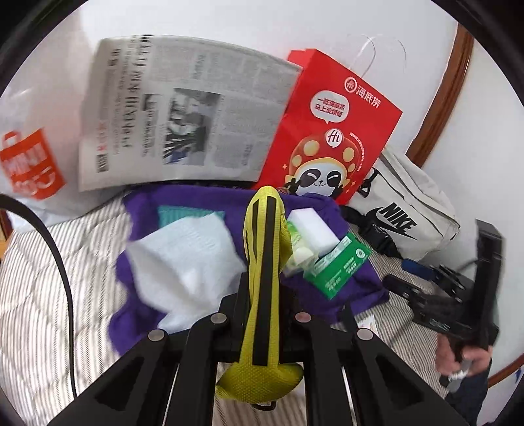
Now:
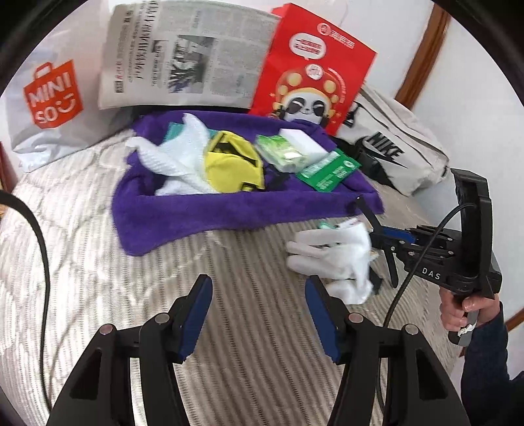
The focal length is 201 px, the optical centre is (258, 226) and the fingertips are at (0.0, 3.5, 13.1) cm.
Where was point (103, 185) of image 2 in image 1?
[96, 285]
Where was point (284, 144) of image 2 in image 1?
[294, 236]
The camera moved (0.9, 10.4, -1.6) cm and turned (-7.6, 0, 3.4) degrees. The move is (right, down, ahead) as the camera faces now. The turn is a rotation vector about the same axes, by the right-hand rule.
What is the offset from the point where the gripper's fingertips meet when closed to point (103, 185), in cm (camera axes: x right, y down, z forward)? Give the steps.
Same point in image 1: (96, 285)
Lens distortion: too large to triangulate
Depth: about 18.8 cm
Right of the camera: about -18.9 cm
Down from the camera: about -5.0 cm
Offset = (right, down, depth) - fingertips = (-18.9, -5.0, 18.8) - (0.0, 3.5, 13.1) = (-18.9, -8.5, 5.7) cm
Is that point where the fingertips would close? no
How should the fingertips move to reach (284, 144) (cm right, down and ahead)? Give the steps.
Same point in image 1: (294, 236)
Lens distortion: too large to triangulate
Depth: about 29.8 cm
Right of the camera: about 4.0 cm
Down from the camera: about -13.1 cm
Offset = (right, down, depth) - fingertips = (4.0, -13.1, 29.8) - (0.0, 3.5, 13.1) = (4.0, -16.6, 16.7) cm
Is that point where the fingertips would close? no
